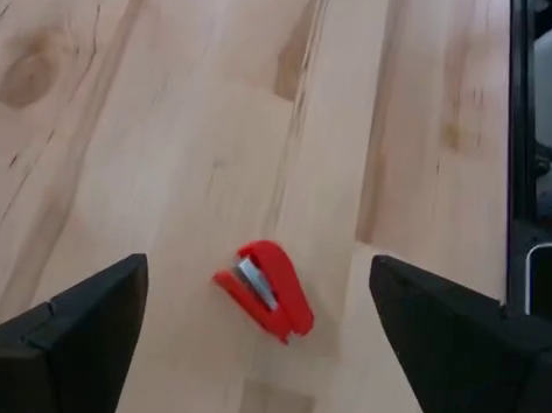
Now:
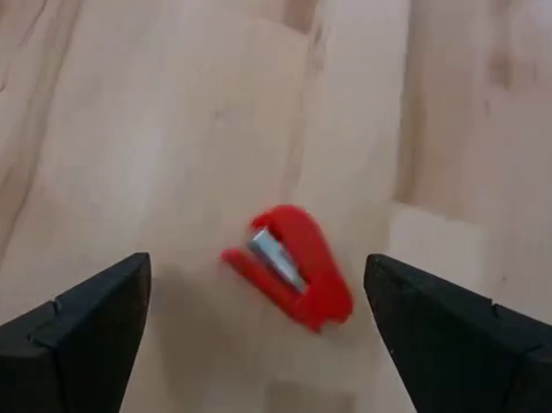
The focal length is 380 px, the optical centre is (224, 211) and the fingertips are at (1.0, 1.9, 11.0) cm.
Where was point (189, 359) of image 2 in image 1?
[179, 359]
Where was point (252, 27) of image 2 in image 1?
[248, 94]
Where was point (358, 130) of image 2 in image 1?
[330, 180]
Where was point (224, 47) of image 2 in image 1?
[225, 110]
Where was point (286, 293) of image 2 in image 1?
[261, 309]
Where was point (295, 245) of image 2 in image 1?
[271, 272]
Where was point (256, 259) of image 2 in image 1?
[239, 281]
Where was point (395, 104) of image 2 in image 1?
[361, 160]
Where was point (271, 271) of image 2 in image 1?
[250, 291]
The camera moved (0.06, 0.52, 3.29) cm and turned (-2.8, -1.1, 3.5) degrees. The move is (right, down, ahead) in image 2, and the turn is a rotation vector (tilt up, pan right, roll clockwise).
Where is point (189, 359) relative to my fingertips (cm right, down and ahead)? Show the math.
Match in image 1: (179, 359)
Lens distortion: small
Without the rotation = (179, 359) rotated by (2.8, 1.1, -3.5) degrees = (195, 340)
Parallax in y = 340 − 359 = -19 px
Pixels from centre = 340 − 211 = 129 px
Depth = (focal length × move down − pixels from centre × move ahead) / parallax = (380 × 0.52 − 129 × 3.29) / (-19) = (197.6 − 424.41) / (-19) = -226.81 / (-19) = 11.9 cm
Right of the camera = (x − centre x) × depth / focal length = (189 − 224) × 11.9 / 380 = -1.1 cm
Down from the camera = (y − centre y) × depth / focal length = (359 − 211) × 11.9 / 380 = 4.6 cm
From the fingertips = (right, down, depth) − fingertips = (-1.1, 4.6, 11.9) − (1.0, 1.9, 11.0) = (-2.1, 2.7, 0.9) cm
Would the fingertips close on that exact spot? no
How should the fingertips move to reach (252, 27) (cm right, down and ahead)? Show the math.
Match in image 1: (248, 94)
Lens distortion: small
Without the rotation = (248, 94) rotated by (2.8, 1.1, -3.5) degrees = (248, 72)
Parallax in y = 72 − 27 = 45 px
Pixels from centre = 72 − 211 = -139 px
Depth = (focal length × move down − pixels from centre × move ahead) / parallax = (380 × 0.52 − (-139) × 3.29) / 45 = (197.6 − (-457.31)) / 45 = 654.91 / 45 = 14.6 cm
Right of the camera = (x − centre x) × depth / focal length = (252 − 224) × 14.6 / 380 = 1.1 cm
Down from the camera = (y − centre y) × depth / focal length = (27 − 211) × 14.6 / 380 = -7.1 cm
From the fingertips = (right, down, depth) − fingertips = (1.1, -7.1, 14.6) − (1.0, 1.9, 11.0) = (0.1, -9.0, 3.6) cm
Would the fingertips close on that exact spot? no
